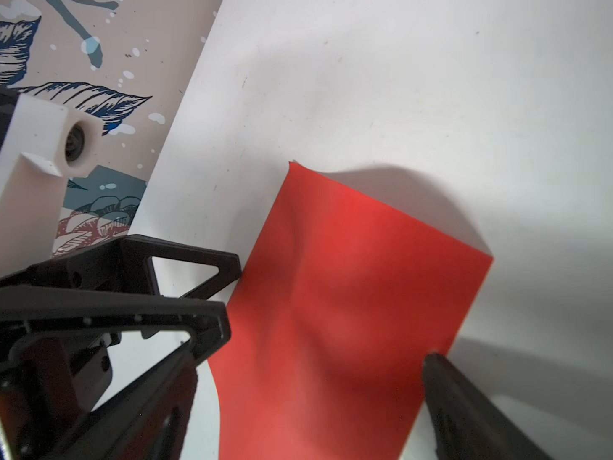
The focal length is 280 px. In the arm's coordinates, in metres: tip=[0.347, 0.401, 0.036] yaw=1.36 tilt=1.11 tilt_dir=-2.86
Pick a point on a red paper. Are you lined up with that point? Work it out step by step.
Red paper: pixel (345, 400)
Spot straight below the gripper: (356, 365)
Gap right in the image ~ -0.008 m
Gap up in the image ~ -0.012 m
Image right, in the arm's axes = (cos(yaw), sin(yaw)) = (cos(1.36), sin(1.36)) = (0.209, 0.978)
Image up, in the arm's axes = (-sin(yaw), cos(yaw)) = (-0.978, 0.209)
Move = gap right * image right + gap up * image up = -0.008 * (0.209, 0.978) + (-0.012) * (-0.978, 0.209) = (0.010, -0.010) m
Target = tip + move = (0.347, 0.401) + (0.010, -0.010) = (0.357, 0.391) m
Distance to move = sqrt(0.010**2 + (-0.010)**2) = 0.014 m
Lined up (within 0.02 m)? 0.014 < 0.02, so yes
